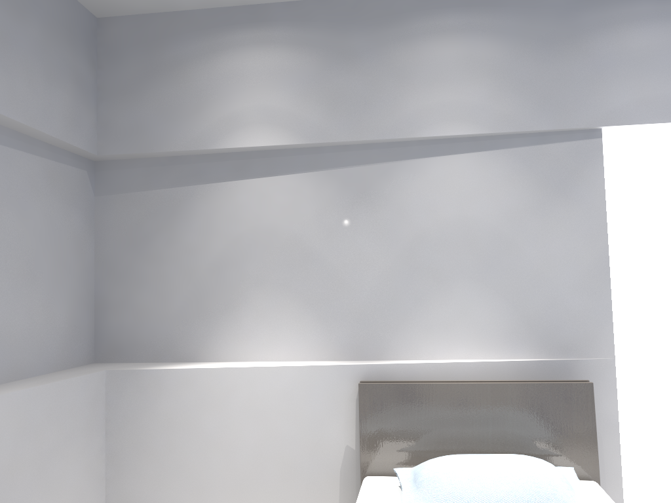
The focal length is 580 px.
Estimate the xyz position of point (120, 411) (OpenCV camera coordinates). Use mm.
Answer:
(-1032, 770, 2794)

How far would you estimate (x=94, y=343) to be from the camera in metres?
3.12

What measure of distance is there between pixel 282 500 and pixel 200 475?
0.41 metres

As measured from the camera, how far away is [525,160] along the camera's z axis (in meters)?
2.85

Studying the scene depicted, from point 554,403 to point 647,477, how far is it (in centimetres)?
177

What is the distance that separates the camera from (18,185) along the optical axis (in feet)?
8.46

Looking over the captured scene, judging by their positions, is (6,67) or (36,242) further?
(36,242)

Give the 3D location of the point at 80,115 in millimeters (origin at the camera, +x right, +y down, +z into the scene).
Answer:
(-1283, -684, 2922)

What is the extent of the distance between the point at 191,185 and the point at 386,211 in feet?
3.46

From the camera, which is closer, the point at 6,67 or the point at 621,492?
the point at 6,67

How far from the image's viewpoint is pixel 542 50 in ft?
9.28

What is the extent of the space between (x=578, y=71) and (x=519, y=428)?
1702mm

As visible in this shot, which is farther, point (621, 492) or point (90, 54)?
point (90, 54)

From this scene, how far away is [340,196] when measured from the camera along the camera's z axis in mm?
2974

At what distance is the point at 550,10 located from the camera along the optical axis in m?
2.84

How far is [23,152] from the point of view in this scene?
8.61 feet

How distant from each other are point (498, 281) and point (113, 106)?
2.19 meters

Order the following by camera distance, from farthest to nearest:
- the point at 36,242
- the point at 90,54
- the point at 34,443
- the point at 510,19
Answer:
the point at 90,54, the point at 510,19, the point at 36,242, the point at 34,443

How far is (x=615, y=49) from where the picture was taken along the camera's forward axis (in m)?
2.79

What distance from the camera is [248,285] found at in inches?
119

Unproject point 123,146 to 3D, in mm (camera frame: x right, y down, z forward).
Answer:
(-1115, -553, 3055)

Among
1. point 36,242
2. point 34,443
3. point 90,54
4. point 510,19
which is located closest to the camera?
point 34,443

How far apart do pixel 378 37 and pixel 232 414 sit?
2.00 metres
